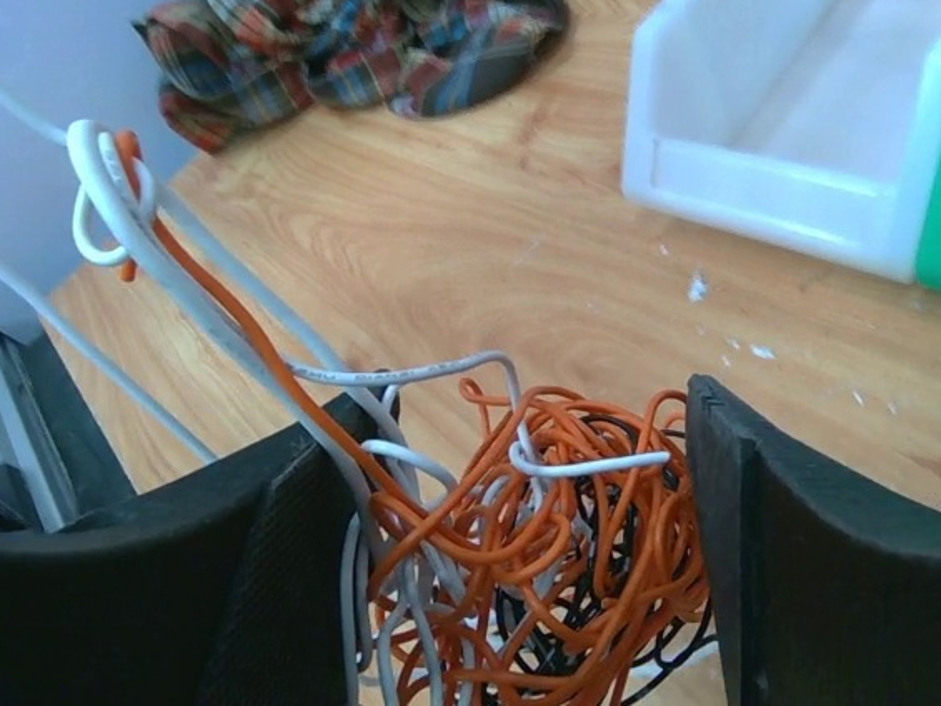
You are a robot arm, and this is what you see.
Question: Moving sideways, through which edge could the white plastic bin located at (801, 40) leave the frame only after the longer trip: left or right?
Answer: Left.

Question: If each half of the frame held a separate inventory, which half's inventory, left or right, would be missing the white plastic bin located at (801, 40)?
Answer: Left.

